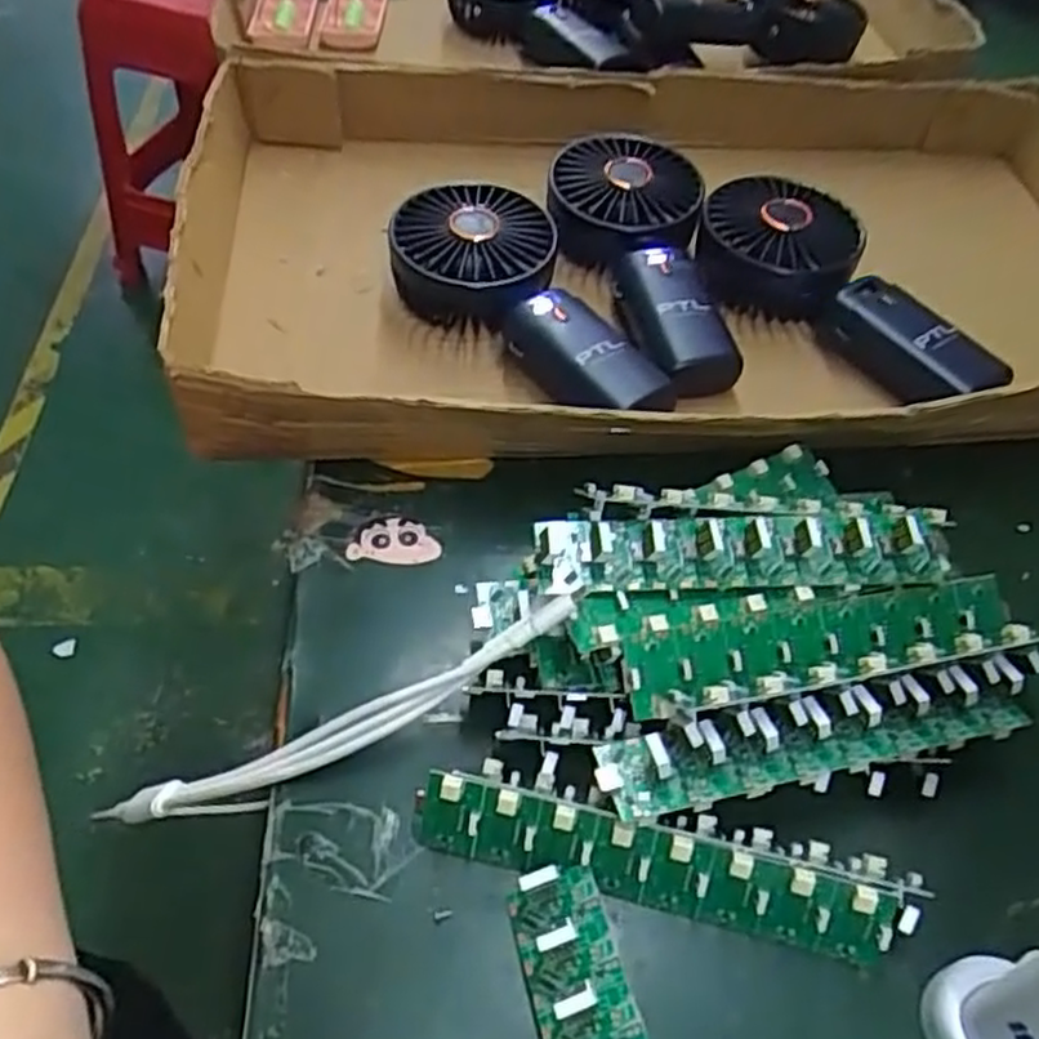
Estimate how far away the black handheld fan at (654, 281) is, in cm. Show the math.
Opposite edges: (623, 134), (682, 398)
Real size ~ 15.0 cm
Size in the image = sqrt((682 - 623)**2 + (398 - 134)**2) = 271 px
Focal length ~ 920 px
Distance = focal length * real size / size in the image = 920 * 15.0 / 271 = 50.9 cm
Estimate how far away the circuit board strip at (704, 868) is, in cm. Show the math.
Opposite edges: (421, 788), (918, 922)
Real size ~ 17.2 cm
Size in the image = sqrt((918 - 421)**2 + (922 - 788)**2) = 515 px
Distance = focal length * real size / size in the image = 920 * 17.2 / 515 = 30.7 cm
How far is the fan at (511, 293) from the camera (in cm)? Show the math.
Opposite edges: (389, 219), (677, 400)
Real size ~ 17.9 cm
Size in the image = sqrt((677 - 389)**2 + (400 - 219)**2) = 340 px
Distance = focal length * real size / size in the image = 920 * 17.9 / 340 = 48.4 cm
